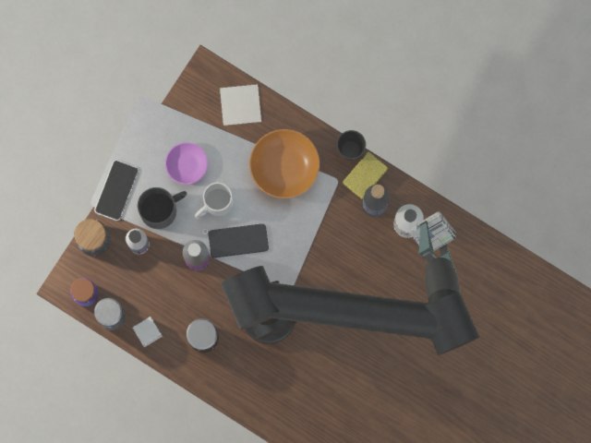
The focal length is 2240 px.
1. Is the breadth of the tile at [240, 104] smaller than 0.06 m? Write 1 for yes and 0 for no.
0
2. 0.3 m: is the bowl at [284, 163] wider than that? Write 1 for yes and 0 for no.
0
3. I'd like the distance from the camera to the box at [436, 231]. Answer in meters.
5.11 m.
